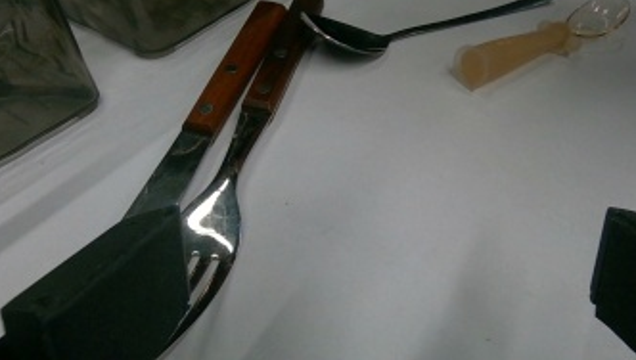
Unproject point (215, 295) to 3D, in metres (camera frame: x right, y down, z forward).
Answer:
(-0.032, 0.036, 0.131)

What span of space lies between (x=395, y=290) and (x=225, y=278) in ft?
0.18

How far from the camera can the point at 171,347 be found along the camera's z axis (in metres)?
0.12

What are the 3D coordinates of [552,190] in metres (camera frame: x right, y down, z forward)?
(0.097, 0.004, 0.164)

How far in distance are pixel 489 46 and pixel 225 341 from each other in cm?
17.3

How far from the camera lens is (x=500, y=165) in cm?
17.1

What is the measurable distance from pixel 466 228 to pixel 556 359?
0.168 ft

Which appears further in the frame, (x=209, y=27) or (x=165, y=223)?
(x=209, y=27)

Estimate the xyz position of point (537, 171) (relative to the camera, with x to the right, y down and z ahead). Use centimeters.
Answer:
(9.4, -0.4, 17.0)

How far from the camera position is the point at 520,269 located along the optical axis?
0.14 m

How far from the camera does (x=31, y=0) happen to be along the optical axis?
144mm

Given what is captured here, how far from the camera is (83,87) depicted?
0.17 meters

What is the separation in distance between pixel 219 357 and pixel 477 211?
0.10m

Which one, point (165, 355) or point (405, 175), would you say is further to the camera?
point (405, 175)

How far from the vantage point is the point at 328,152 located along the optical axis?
0.564ft

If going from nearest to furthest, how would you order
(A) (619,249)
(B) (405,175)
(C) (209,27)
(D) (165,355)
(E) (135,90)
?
1. (A) (619,249)
2. (D) (165,355)
3. (B) (405,175)
4. (E) (135,90)
5. (C) (209,27)

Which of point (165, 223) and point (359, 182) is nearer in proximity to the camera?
point (165, 223)

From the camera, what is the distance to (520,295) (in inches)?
5.29

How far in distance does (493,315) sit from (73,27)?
0.23 meters

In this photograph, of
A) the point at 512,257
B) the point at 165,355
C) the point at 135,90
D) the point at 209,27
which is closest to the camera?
the point at 165,355

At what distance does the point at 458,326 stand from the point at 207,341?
0.252 ft

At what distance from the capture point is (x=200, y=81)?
0.20 metres

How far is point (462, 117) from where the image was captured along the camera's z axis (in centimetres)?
18.9
